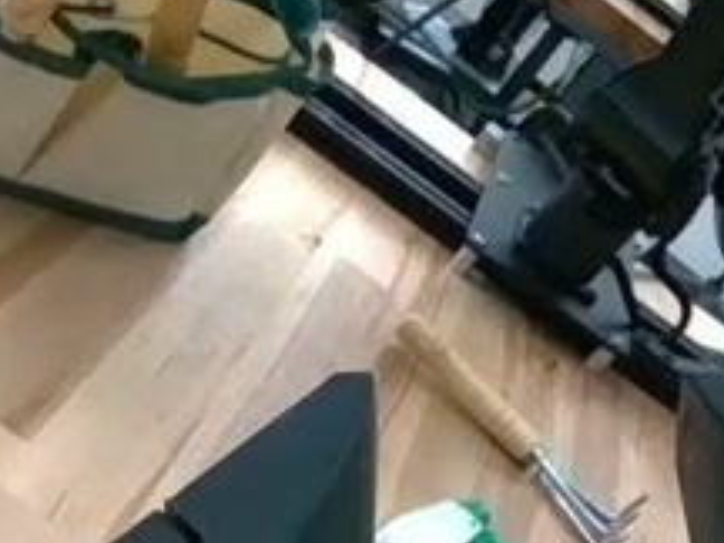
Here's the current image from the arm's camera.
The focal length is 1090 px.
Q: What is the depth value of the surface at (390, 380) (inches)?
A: About 21.8 in.
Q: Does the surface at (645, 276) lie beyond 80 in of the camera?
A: no
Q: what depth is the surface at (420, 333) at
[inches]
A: It's 22.6 in away.
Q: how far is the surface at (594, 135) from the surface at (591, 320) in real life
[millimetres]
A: It's about 120 mm.
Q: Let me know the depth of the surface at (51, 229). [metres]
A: Depth: 0.490 m.
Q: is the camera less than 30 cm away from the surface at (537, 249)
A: no
